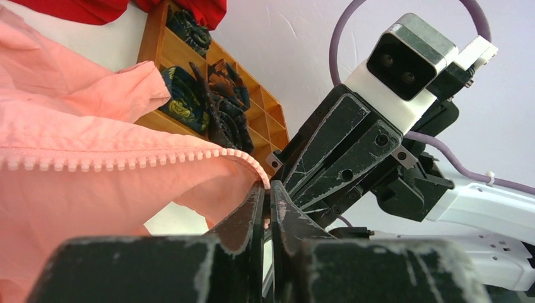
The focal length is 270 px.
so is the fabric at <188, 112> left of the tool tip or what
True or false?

true

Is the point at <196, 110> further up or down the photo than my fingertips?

The point at <196, 110> is further up in the photo.

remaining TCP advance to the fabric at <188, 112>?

The remaining forward travel before the fingers are even with the fabric at <188, 112> is 15.5 centimeters.

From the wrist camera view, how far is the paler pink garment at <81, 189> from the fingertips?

The separation between the fingertips and the paler pink garment measures 8.8 centimeters.

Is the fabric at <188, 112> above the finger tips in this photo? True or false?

True.

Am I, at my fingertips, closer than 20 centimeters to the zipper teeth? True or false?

true

